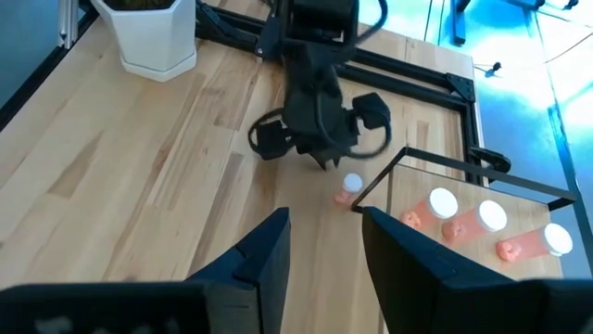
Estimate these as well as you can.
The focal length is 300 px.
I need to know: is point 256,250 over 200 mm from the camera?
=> no
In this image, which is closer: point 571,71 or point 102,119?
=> point 102,119
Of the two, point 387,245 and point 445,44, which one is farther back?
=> point 445,44
